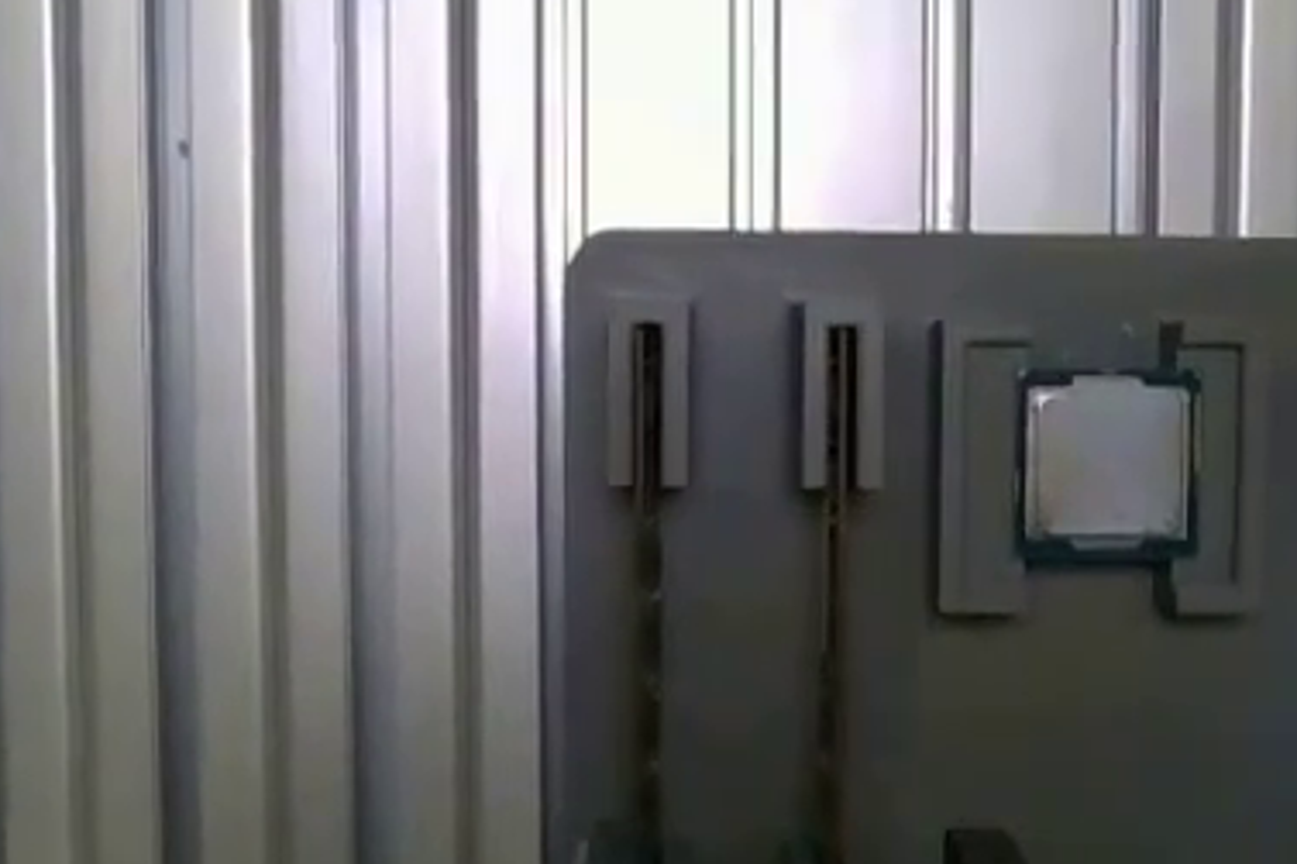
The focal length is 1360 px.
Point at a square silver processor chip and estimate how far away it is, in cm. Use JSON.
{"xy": [1106, 445], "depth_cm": 26.1}
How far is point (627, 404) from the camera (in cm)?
24.9
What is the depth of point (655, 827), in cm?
27.2
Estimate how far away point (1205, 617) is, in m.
0.275
